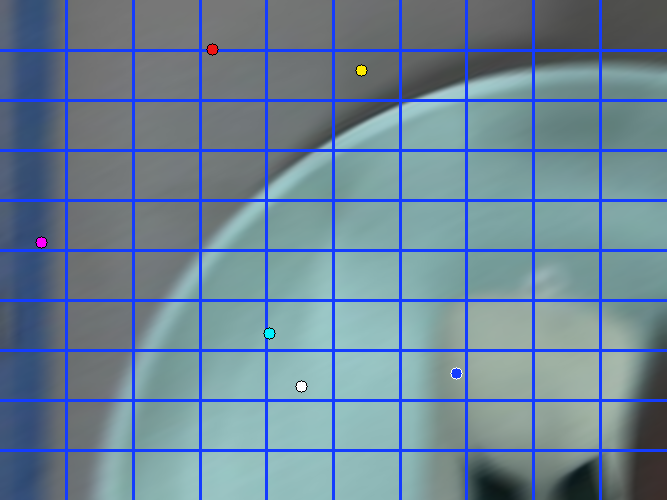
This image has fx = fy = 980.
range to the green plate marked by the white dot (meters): 0.223
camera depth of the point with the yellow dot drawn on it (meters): 0.212
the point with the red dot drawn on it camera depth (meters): 0.213
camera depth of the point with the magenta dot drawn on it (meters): 0.226
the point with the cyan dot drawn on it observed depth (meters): 0.218
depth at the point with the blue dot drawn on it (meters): 0.144
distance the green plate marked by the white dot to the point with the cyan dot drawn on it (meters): 0.015
